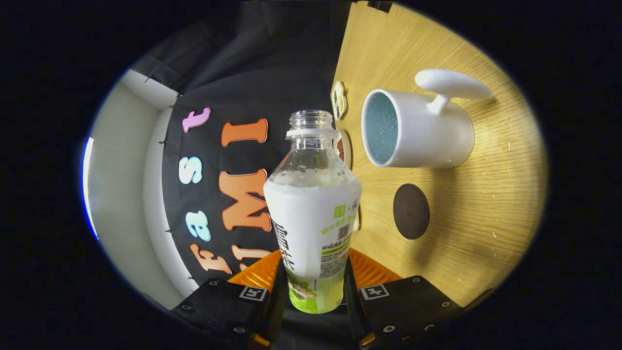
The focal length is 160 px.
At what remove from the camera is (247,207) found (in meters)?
0.79

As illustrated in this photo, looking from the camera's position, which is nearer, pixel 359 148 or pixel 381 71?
pixel 381 71

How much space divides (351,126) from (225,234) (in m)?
0.92

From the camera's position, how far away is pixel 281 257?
0.392 feet

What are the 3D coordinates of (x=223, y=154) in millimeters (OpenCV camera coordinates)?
(-539, -182, 816)

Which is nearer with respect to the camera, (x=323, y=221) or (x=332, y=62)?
(x=323, y=221)

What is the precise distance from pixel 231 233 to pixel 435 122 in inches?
39.17

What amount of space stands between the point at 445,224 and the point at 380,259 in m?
0.24

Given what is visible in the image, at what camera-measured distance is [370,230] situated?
0.39m

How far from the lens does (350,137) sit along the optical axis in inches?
19.79

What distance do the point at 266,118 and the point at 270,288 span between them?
3.020 feet

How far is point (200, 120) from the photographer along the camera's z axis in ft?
2.80

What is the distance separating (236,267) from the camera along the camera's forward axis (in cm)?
79.0

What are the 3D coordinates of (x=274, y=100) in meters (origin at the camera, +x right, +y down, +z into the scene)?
(-0.241, -0.552, 0.820)

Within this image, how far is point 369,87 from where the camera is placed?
11.96 inches

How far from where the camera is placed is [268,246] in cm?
78.1

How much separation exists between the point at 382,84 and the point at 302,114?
281mm

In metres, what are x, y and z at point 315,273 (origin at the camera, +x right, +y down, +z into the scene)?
(0.000, 0.074, 0.094)

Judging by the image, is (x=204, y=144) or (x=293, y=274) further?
(x=204, y=144)

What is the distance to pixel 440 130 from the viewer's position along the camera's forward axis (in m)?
0.08

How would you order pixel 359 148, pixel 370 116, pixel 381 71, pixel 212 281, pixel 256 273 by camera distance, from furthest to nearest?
pixel 359 148, pixel 381 71, pixel 370 116, pixel 256 273, pixel 212 281

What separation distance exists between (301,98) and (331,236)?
93.9 cm

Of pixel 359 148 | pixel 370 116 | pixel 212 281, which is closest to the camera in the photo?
pixel 212 281
